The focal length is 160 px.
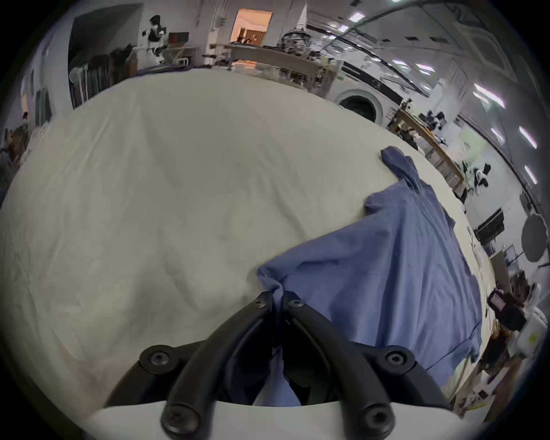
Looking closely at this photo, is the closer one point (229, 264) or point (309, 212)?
point (229, 264)

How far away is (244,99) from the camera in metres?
0.305

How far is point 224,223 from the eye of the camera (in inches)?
5.31

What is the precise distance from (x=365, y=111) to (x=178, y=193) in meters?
1.477

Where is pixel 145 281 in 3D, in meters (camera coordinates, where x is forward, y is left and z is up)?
(0.092, 0.098, -0.046)

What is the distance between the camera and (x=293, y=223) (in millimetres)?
154

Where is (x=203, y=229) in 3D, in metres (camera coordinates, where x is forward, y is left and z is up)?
(0.127, 0.059, -0.008)

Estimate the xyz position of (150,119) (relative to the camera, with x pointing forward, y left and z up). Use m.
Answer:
(0.185, 0.209, 0.169)

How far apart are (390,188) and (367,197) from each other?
8.9 centimetres

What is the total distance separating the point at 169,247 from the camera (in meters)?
0.111

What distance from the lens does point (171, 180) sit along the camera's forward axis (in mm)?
141

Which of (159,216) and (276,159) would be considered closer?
(159,216)

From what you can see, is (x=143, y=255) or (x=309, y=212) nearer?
(x=143, y=255)

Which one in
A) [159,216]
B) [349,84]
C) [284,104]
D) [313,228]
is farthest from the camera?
[349,84]

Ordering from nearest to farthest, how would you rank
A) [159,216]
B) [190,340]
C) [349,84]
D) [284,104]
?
[190,340]
[159,216]
[284,104]
[349,84]

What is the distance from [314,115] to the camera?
360 mm

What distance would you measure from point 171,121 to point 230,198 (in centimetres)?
18.7

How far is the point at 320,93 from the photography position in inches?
40.86

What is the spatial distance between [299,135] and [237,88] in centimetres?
28.6

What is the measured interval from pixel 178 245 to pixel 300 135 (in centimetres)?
25.3

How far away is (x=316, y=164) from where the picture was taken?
8.69 inches

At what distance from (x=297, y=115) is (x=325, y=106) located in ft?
0.869

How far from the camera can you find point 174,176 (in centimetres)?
14.4
